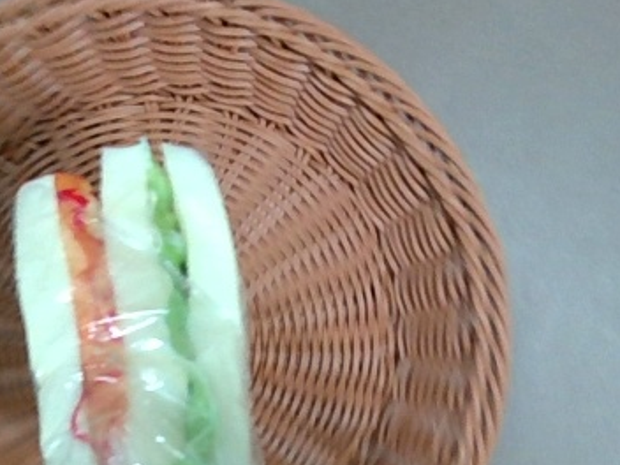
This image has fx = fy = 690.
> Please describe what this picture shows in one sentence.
A sandwich in clear plastic wrapping, with orange-red and green fillings between white bread, lies in a round brown woven basket on a plain grey surface.
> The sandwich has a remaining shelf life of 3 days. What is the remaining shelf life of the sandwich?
The remaining shelf life of the sandwich is 3 days.
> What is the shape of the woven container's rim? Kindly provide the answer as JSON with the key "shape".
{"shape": "round"}
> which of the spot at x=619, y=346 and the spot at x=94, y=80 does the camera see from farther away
the spot at x=619, y=346
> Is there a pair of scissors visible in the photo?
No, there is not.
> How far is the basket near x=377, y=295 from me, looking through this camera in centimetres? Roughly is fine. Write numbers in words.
thirty-one centimetres
